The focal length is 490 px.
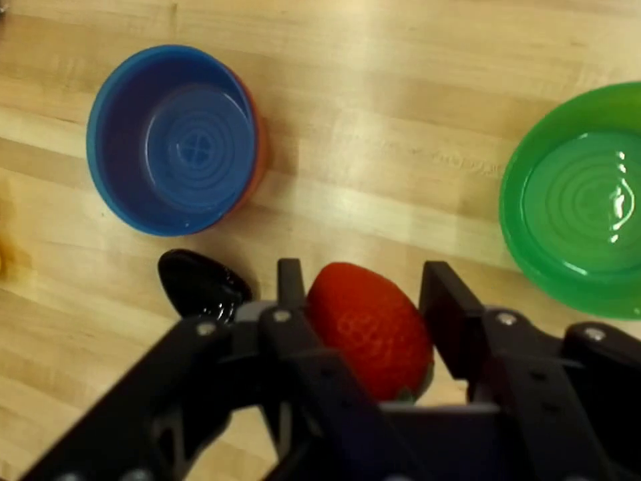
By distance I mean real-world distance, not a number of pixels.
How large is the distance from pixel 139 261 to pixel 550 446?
13.74 inches

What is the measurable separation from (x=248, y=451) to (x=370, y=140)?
245 mm

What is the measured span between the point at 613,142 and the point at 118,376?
0.385 m

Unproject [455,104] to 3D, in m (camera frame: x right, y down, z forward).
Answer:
(0.085, -0.086, 0.318)

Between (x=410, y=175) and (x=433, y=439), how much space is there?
9.98 inches

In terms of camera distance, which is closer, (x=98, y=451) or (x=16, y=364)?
(x=98, y=451)

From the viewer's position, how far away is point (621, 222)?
30.0cm

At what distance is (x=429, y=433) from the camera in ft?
0.295

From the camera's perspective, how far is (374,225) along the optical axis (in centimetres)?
33.4

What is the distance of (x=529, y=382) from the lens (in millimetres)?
97

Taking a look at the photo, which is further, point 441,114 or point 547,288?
point 441,114

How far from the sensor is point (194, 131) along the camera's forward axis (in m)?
0.340

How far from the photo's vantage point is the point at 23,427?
0.417 meters

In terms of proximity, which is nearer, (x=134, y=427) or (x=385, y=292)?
(x=134, y=427)

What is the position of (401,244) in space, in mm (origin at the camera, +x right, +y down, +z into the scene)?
(53, 3, 331)

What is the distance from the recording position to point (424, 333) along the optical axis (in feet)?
0.513

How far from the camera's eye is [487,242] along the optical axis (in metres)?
0.320

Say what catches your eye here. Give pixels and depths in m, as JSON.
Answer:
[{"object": "green bowl", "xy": [605, 200], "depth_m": 0.300}, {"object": "blue bowl", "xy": [177, 143], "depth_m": 0.344}, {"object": "red strawberry", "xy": [367, 327], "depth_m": 0.146}, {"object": "black spoon-like utensil", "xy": [201, 283], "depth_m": 0.337}]
